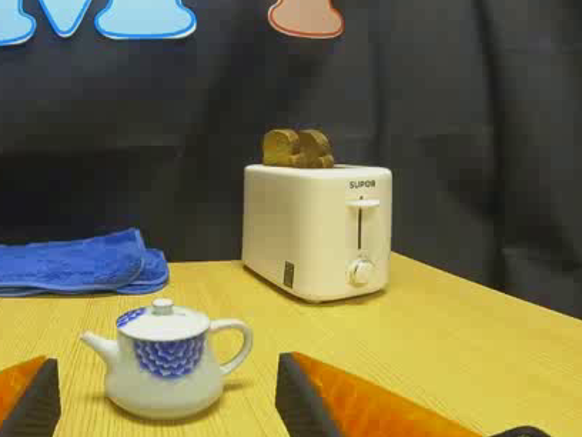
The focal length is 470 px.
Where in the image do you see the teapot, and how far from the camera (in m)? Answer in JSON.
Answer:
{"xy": [167, 362], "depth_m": 0.249}

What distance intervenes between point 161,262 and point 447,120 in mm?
563

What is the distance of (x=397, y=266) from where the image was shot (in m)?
0.676

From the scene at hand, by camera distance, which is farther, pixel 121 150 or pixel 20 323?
pixel 121 150

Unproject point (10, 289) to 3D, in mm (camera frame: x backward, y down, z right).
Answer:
(-441, 101, -311)

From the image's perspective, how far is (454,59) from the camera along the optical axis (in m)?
0.772

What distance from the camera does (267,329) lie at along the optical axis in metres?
0.438

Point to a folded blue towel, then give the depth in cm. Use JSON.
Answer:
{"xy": [27, 267], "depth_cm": 47.2}

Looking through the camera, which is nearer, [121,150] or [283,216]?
[283,216]

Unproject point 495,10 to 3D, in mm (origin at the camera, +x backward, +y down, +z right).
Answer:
(-710, -407, 414)

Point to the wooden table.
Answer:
(534, 372)

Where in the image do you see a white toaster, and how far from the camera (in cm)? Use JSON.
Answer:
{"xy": [317, 229], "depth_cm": 48.9}

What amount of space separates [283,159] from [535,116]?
46.9 cm

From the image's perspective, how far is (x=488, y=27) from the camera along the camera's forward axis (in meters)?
0.734

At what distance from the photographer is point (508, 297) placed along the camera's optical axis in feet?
1.671

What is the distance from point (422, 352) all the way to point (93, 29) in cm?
61.3

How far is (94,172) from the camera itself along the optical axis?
1.940 feet

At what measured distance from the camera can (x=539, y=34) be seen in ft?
2.151

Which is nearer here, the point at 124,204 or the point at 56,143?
the point at 56,143

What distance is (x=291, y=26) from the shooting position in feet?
2.238

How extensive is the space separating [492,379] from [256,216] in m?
0.387
